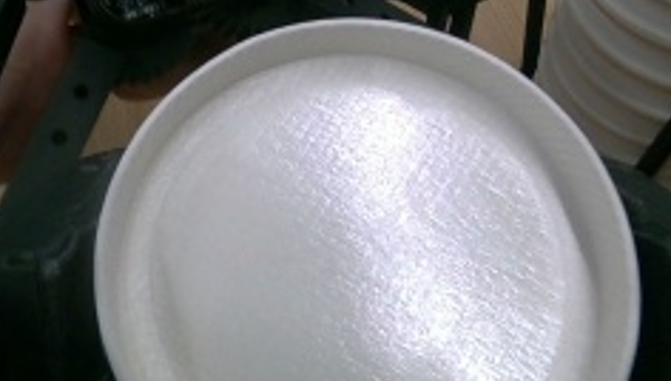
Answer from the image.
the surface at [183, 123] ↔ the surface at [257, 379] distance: 0.03 meters.
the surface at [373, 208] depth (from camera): 0.08 meters.
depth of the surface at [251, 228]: 0.08 meters.
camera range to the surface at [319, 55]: 0.08 meters.
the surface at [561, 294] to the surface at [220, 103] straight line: 0.05 meters.
